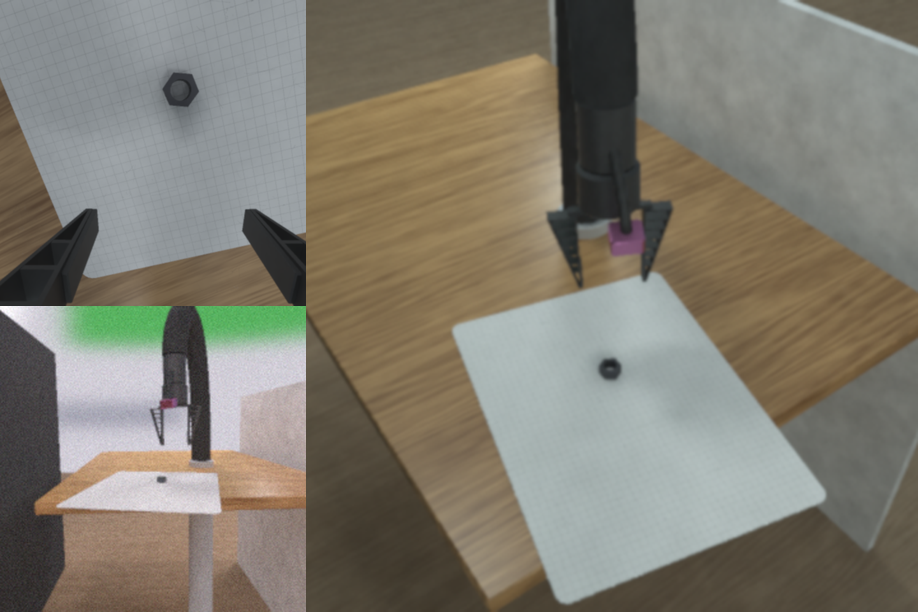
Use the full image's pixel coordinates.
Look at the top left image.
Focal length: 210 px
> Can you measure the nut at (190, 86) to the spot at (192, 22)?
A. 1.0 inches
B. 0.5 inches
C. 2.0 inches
C
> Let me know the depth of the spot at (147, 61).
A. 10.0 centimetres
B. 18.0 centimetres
B
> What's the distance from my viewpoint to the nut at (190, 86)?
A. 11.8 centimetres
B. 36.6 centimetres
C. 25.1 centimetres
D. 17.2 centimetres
D
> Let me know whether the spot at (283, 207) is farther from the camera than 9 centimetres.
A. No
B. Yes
B
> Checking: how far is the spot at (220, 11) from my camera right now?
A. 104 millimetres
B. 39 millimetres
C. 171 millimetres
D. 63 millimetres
C
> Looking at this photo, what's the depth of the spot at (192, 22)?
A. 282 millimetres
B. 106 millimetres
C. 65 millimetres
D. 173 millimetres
D
